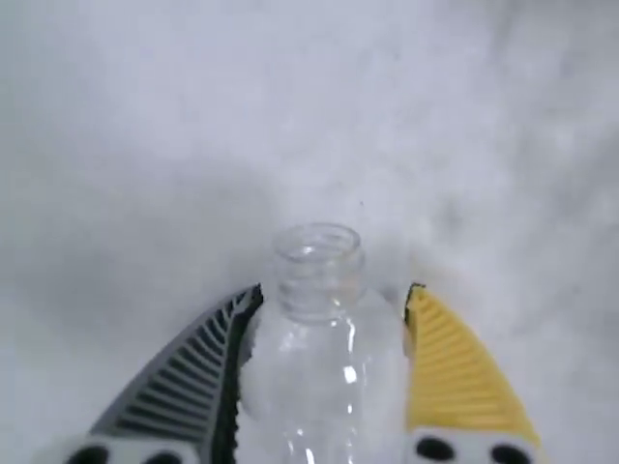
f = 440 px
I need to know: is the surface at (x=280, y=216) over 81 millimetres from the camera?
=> yes
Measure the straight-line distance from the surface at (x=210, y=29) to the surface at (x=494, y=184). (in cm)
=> ~9.1 centimetres
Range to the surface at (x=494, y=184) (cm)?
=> ~12.8 centimetres
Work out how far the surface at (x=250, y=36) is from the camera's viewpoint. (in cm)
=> ~11.9 centimetres
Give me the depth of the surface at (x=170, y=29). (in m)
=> ~0.120 metres
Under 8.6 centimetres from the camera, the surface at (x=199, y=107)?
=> no
